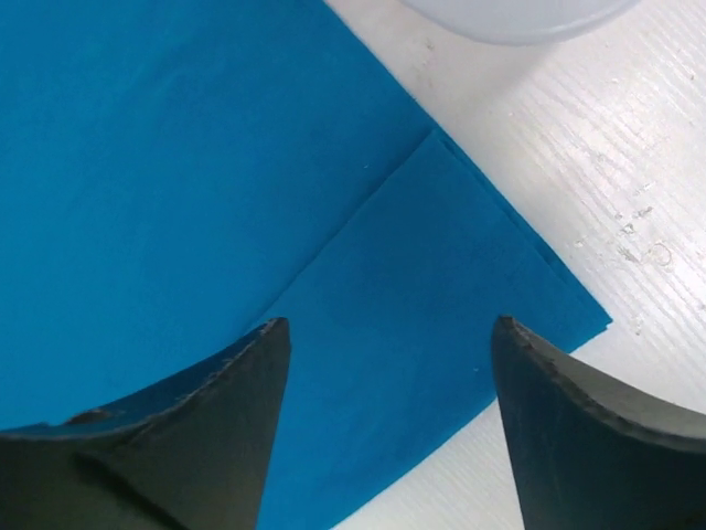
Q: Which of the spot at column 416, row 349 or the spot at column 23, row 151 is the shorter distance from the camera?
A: It's the spot at column 416, row 349.
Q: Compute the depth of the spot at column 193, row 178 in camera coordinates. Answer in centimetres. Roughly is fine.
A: Close to 25 cm.
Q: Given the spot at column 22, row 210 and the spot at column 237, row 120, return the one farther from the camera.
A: It's the spot at column 22, row 210.
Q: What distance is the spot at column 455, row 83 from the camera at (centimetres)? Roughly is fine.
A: Estimated at 21 cm.
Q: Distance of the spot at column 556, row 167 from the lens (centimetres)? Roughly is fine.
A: Roughly 20 cm.
